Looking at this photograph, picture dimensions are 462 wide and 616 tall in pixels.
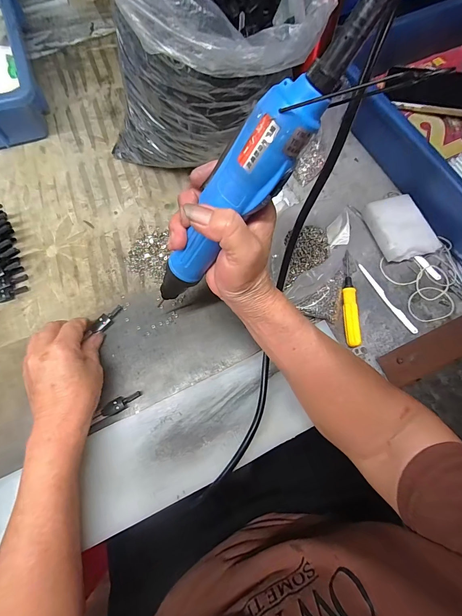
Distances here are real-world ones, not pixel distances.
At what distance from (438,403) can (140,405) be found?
93.9 centimetres

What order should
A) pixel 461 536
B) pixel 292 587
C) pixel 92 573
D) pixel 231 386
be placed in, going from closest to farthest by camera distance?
1. pixel 461 536
2. pixel 292 587
3. pixel 231 386
4. pixel 92 573

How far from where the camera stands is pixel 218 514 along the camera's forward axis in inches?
17.47

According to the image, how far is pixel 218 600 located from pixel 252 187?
0.37 meters

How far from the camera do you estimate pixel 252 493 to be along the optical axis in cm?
42.7

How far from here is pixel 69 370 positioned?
276mm

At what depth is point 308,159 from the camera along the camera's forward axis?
405mm

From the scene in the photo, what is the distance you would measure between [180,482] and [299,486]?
0.588 ft

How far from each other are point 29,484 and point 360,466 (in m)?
0.28

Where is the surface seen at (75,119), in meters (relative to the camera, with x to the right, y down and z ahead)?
(-0.227, -0.274, 0.445)

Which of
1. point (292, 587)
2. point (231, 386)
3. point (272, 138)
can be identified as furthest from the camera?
point (231, 386)

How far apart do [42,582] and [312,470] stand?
0.974 feet

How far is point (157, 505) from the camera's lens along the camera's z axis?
290 millimetres

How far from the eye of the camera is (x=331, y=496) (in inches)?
14.76

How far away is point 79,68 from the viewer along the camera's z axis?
1.532 feet

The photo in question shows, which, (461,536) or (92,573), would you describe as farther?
(92,573)

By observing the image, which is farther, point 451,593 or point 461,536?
point 461,536

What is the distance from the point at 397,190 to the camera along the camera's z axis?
0.41m

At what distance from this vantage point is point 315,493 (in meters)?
0.38

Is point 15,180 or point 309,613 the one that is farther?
point 15,180

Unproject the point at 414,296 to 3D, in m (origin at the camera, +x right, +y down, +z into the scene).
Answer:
(0.222, -0.013, 0.366)

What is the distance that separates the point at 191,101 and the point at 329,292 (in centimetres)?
23.9

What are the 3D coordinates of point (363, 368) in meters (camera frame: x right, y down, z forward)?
(0.117, 0.054, 0.270)
